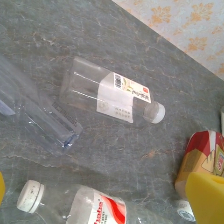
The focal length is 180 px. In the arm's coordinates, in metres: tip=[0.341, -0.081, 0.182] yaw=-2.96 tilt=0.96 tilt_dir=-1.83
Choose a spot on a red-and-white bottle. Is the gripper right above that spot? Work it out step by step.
Red-and-white bottle: pixel (85, 208)
Where the gripper would land: (34, 184)
Offset right in the picture ≈ 0.054 m
Offset up in the picture ≈ -0.025 m
Picture right, in the arm's axes = (cos(yaw), sin(yaw)) = (cos(-2.96), sin(-2.96)) = (-0.984, -0.181)
Picture up, in the arm's axes = (-sin(yaw), cos(yaw)) = (0.181, -0.984)
Move = offset right · picture right + offset up · picture up = 0.054 · (-0.984, -0.181) + (-0.025) · (0.181, -0.984) = (-0.058, 0.015) m
Target = tip + move = (0.341, -0.081) + (-0.058, 0.015) = (0.283, -0.066) m
Length of the move = √((-0.058)² + 0.015²) = 0.060 m
Lined up (within 0.02 m)? 0.060 ≥ 0.02, so no
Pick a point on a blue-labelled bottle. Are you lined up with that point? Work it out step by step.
Blue-labelled bottle: pixel (15, 107)
Where the gripper would land: (34, 184)
Offset right in the picture ≈ -0.032 m
Offset up in the picture ≈ 0.082 m
Picture right, in the arm's axes = (cos(yaw), sin(yaw)) = (cos(-2.96), sin(-2.96)) = (-0.984, -0.181)
Picture up, in the arm's axes = (-sin(yaw), cos(yaw)) = (0.181, -0.984)
Move = offset right · picture right + offset up · picture up = -0.032 · (-0.984, -0.181) + 0.082 · (0.181, -0.984) = (0.046, -0.075) m
Target = tip + move = (0.341, -0.081) + (0.046, -0.075) = (0.387, -0.156) m
Length of the move = √(0.046² + (-0.075)²) = 0.088 m
Lined up (within 0.02 m)? 0.088 ≥ 0.02, so no
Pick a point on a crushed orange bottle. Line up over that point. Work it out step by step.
Crushed orange bottle: pixel (204, 154)
Where the gripper would land: (34, 184)
Offset right in the picture ≈ 0.301 m
Offset up in the picture ≈ 0.051 m
Picture right, in the arm's axes = (cos(yaw), sin(yaw)) = (cos(-2.96), sin(-2.96)) = (-0.984, -0.181)
Picture up, in the arm's axes = (-sin(yaw), cos(yaw)) = (0.181, -0.984)
Move = offset right · picture right + offset up · picture up = 0.301 · (-0.984, -0.181) + 0.051 · (0.181, -0.984) = (-0.287, -0.105) m
Target = tip + move = (0.341, -0.081) + (-0.287, -0.105) = (0.054, -0.186) m
Length of the move = √((-0.287)² + (-0.105)²) = 0.306 m
Lined up to begin with (within 0.02 m)? 0.306 ≥ 0.02, so no
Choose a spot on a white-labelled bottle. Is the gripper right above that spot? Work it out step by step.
White-labelled bottle: pixel (109, 96)
Where the gripper would land: (34, 184)
Offset right in the picture ≈ 0.100 m
Offset up in the picture ≈ 0.129 m
Picture right, in the arm's axes = (cos(yaw), sin(yaw)) = (cos(-2.96), sin(-2.96)) = (-0.984, -0.181)
Picture up, in the arm's axes = (-sin(yaw), cos(yaw)) = (0.181, -0.984)
Move = offset right · picture right + offset up · picture up = 0.100 · (-0.984, -0.181) + 0.129 · (0.181, -0.984) = (-0.075, -0.145) m
Target = tip + move = (0.341, -0.081) + (-0.075, -0.145) = (0.266, -0.226) m
Length of the move = √((-0.075)² + (-0.145)²) = 0.163 m
Lined up (within 0.02 m)? 0.163 ≥ 0.02, so no
